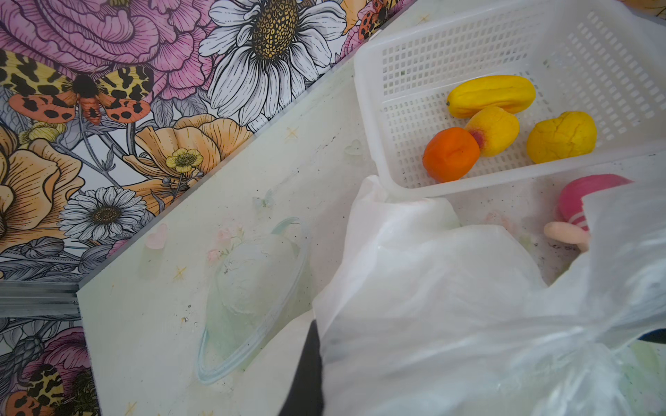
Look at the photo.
- Where along the depth axis is the point at (285,28), counting from the camera?
[a] 1365 mm
[b] 923 mm
[c] 422 mm
[d] 624 mm
- c
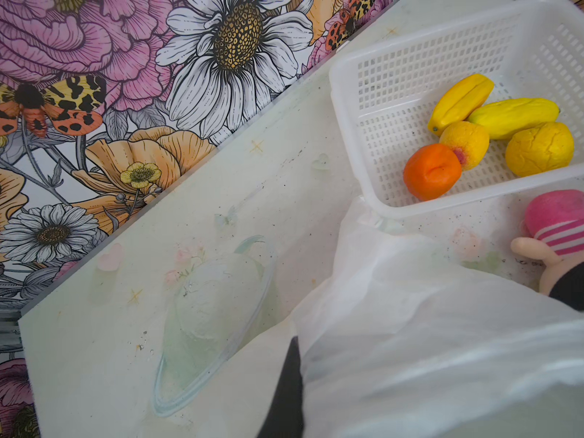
- Where along the depth axis is the point at (217,343), counting from the camera?
[a] 188 mm
[b] 386 mm
- b
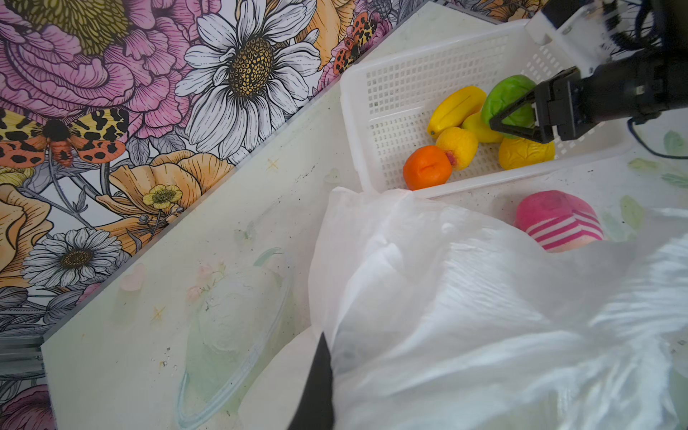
- Where along the depth axis is the point at (189,249), counting from the camera?
[a] 471 mm
[b] 269 mm
- a
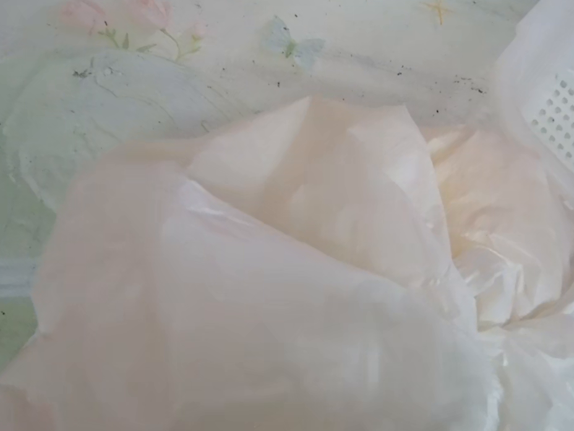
- Where along the depth axis is the point at (417,139), counting from the camera?
[a] 267 mm
[b] 153 mm
- b
